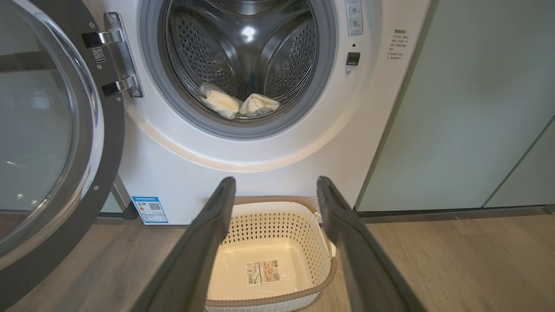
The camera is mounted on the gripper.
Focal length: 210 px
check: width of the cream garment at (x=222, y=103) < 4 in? yes
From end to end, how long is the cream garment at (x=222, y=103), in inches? about 4.3 in
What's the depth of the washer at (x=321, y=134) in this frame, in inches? about 18.6 in
